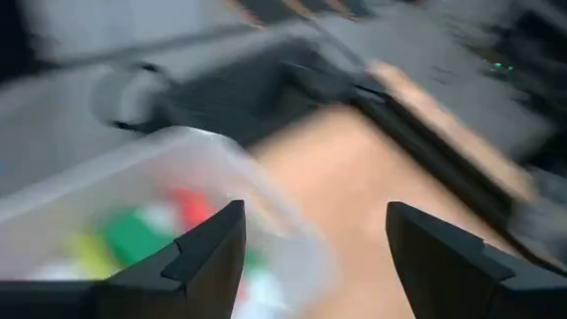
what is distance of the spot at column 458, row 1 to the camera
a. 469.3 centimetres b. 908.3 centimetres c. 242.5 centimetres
c

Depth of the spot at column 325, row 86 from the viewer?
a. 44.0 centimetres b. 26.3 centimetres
a

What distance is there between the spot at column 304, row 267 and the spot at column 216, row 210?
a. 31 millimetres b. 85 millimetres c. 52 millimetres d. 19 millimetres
b

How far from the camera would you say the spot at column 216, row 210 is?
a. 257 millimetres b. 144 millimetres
a

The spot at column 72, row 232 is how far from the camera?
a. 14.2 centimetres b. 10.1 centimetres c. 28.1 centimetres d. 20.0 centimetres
d

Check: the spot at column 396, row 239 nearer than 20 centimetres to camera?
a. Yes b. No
a

